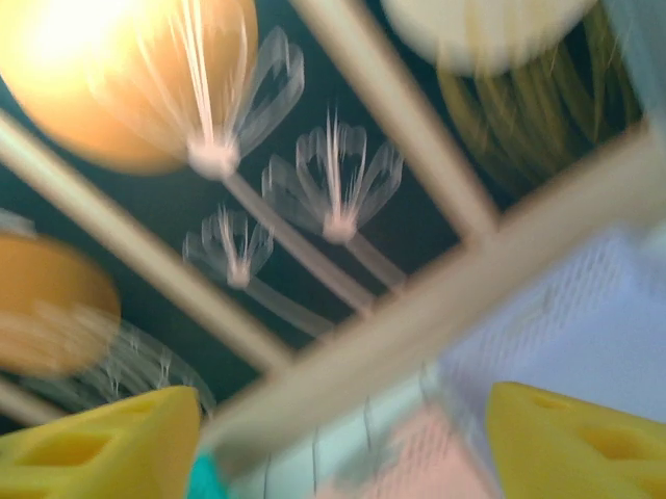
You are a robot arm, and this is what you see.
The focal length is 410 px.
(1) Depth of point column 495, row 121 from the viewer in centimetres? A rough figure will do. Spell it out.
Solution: forty-seven centimetres
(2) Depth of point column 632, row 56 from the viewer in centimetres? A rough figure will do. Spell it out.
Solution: forty-four centimetres
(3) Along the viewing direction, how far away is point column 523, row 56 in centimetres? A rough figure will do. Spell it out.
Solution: forty-four centimetres
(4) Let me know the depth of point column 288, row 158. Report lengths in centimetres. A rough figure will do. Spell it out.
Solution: forty-seven centimetres
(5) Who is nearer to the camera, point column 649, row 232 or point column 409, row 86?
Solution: point column 409, row 86
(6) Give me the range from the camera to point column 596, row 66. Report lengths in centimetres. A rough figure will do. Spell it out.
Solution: forty-five centimetres
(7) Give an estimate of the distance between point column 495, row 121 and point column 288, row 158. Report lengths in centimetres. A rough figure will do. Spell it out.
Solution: twenty-four centimetres
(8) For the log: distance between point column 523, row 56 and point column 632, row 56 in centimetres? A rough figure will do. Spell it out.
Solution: twelve centimetres
